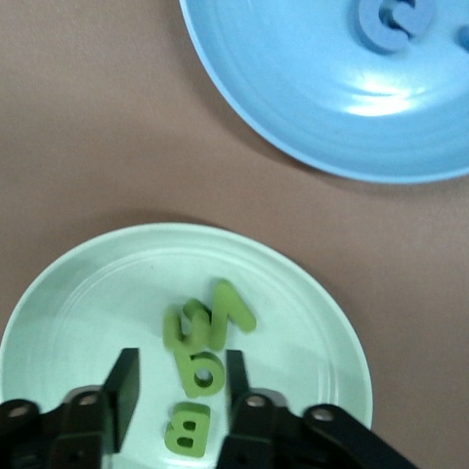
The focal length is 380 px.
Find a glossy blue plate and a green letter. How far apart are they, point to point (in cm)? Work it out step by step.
Glossy blue plate: pixel (422, 112), depth ≈ 18.1 cm
Green letter: pixel (188, 429), depth ≈ 21.9 cm
Gap across the image ≈ 20.6 cm
Depth gap = 21.9 - 18.1 = 3.8 cm
Straight-line distance = sqrt(gap across the image^2 + depth gap^2) = sqrt(20.6^2 + 3.8^2) = 20.9 cm
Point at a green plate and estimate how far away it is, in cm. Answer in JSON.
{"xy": [99, 302], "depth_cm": 21.1}
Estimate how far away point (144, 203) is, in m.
0.21
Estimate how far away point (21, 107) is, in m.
0.20
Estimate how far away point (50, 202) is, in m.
0.21
